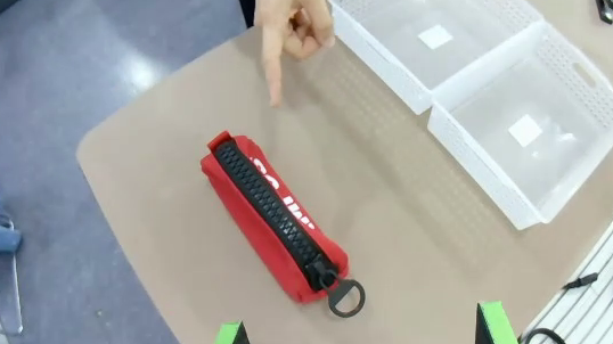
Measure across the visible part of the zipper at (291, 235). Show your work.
Real span ≈ 25.0 cm
Edge pixels: (215, 148), (357, 311)
Span in the image = √((357 - 215)² + (311 - 148)²) = 216 px
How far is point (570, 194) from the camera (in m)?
0.45
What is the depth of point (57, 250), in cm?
141.6
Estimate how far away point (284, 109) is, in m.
0.56
